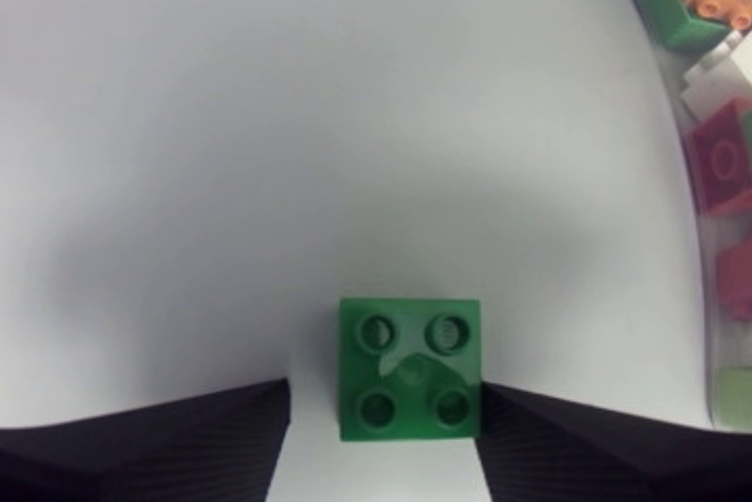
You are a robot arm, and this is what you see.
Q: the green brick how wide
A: approx. 0.032 m
